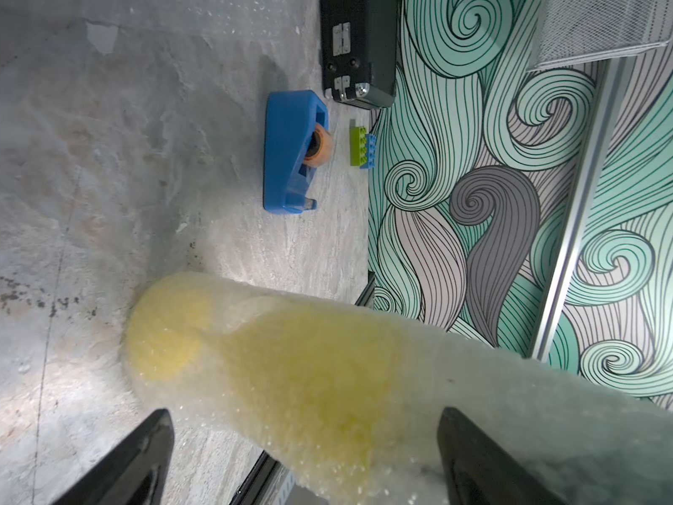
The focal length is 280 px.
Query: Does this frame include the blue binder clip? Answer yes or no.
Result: no
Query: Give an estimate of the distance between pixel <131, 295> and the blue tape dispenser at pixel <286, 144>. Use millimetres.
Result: about 195mm
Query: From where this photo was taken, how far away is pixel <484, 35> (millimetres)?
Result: about 588mm
